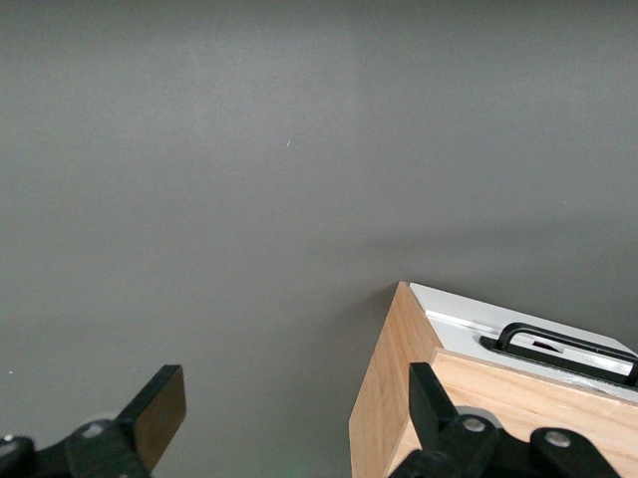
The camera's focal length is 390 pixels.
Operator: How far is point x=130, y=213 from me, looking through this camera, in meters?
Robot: Approximately 0.557m
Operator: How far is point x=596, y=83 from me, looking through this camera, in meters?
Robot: Approximately 0.500m
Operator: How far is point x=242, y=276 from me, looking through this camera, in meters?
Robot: Approximately 0.577m
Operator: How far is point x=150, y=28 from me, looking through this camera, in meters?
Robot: Approximately 0.497m
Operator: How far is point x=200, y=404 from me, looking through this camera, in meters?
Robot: Approximately 0.634m
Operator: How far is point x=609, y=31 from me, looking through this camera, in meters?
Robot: Approximately 0.484m
